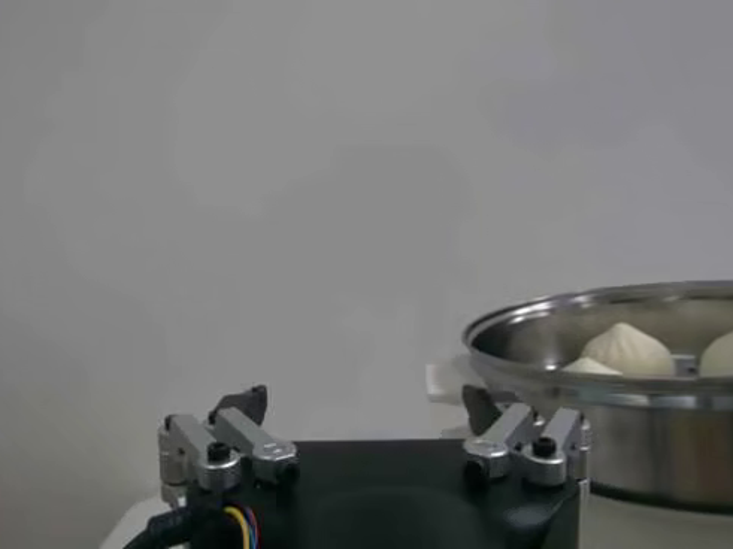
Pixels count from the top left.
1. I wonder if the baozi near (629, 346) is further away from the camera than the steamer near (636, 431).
Yep
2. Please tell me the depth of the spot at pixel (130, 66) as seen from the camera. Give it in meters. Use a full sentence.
The spot at pixel (130, 66) is at a depth of 0.611 m.
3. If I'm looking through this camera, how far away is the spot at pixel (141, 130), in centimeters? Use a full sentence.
The spot at pixel (141, 130) has a depth from the camera of 62.1 cm.
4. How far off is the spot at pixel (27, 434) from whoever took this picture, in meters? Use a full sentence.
The distance from the camera to the spot at pixel (27, 434) is 0.649 m.
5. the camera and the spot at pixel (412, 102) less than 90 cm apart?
Yep
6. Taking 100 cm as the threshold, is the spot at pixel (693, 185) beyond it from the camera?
Nope
